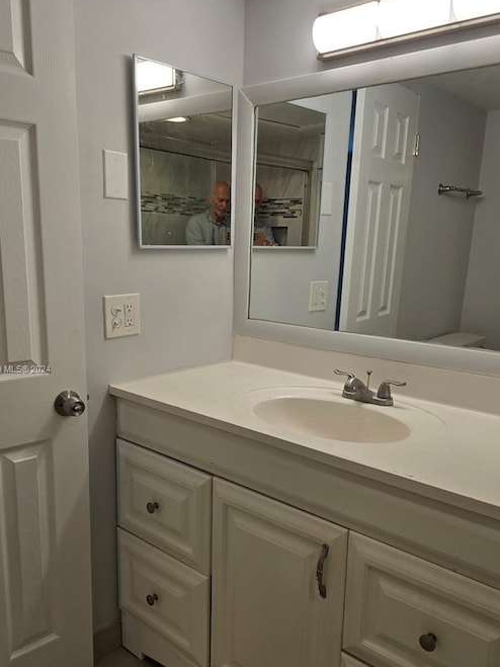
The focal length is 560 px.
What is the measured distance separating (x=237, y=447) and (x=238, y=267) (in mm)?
772

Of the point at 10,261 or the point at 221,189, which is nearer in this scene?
the point at 10,261

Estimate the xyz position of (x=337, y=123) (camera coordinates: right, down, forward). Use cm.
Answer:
(25, -60, 166)

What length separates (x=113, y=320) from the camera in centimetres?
159

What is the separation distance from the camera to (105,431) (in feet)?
5.31

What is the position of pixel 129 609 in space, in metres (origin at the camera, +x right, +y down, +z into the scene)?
(-0.37, 0.85, 1.66)

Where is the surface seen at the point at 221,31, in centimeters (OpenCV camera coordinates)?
(-9, -91, 176)

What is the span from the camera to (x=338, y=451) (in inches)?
44.7

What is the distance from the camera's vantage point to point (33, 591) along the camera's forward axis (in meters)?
1.44

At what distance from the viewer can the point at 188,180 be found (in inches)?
67.6

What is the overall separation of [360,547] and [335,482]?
14 cm

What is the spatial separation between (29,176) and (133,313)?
0.47 metres

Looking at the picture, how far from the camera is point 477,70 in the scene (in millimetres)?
1385

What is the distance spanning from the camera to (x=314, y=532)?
3.89ft

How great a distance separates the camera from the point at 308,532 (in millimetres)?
1196

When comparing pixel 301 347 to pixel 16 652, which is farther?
pixel 301 347

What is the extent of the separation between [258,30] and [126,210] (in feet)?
2.37

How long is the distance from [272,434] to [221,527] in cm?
33

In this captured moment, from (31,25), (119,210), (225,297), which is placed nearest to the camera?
(31,25)

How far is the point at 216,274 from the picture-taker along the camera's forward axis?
6.11 ft

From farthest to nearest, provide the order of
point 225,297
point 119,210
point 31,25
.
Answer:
point 225,297 → point 119,210 → point 31,25

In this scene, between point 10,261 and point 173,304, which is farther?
point 173,304

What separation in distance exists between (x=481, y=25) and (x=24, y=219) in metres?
1.15
